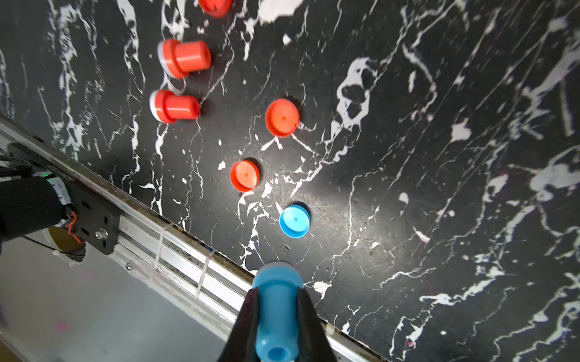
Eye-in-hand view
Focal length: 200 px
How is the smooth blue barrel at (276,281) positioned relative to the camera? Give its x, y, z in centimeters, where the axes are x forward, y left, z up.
9.2, 0.2, -4.1

